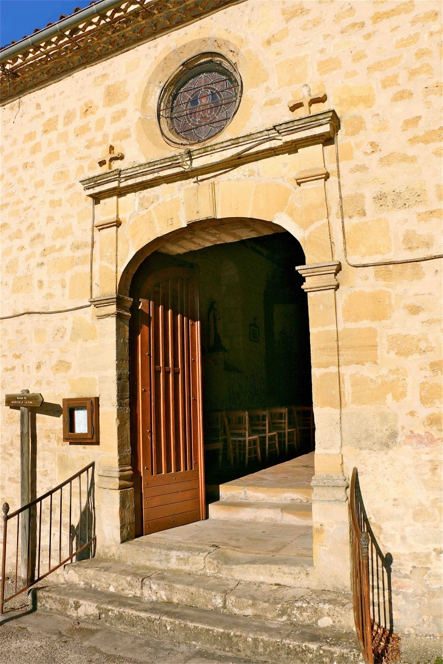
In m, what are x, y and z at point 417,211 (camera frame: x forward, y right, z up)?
(3.86, 1.41, 0.87)

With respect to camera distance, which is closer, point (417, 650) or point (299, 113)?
point (417, 650)

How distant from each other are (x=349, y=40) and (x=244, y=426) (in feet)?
17.2

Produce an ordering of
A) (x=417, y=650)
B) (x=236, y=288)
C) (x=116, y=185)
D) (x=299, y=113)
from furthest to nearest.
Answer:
(x=236, y=288) > (x=116, y=185) > (x=299, y=113) > (x=417, y=650)

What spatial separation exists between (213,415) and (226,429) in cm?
54

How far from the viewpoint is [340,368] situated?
158 inches

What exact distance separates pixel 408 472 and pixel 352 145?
97.4 inches

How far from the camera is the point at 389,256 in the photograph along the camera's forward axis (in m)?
3.93

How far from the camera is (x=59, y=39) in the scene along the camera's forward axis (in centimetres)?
564

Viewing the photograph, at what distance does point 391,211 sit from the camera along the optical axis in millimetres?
3949

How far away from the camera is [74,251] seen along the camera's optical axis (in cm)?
556

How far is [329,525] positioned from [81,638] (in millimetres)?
1984

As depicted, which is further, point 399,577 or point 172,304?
point 172,304

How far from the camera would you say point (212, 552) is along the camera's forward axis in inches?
172

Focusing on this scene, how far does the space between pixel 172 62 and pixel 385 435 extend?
13.1ft

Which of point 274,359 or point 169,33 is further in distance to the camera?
point 274,359

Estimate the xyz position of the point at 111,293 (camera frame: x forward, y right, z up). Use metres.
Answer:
(5.10, -1.05, 0.36)

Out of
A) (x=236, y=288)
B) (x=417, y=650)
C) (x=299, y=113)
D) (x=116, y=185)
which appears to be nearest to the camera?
(x=417, y=650)

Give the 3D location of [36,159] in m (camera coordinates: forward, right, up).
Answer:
(6.06, -2.09, 1.95)

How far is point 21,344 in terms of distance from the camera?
233 inches

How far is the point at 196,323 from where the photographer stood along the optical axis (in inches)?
231

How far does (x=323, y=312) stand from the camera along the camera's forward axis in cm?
408

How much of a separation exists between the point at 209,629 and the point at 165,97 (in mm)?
4653
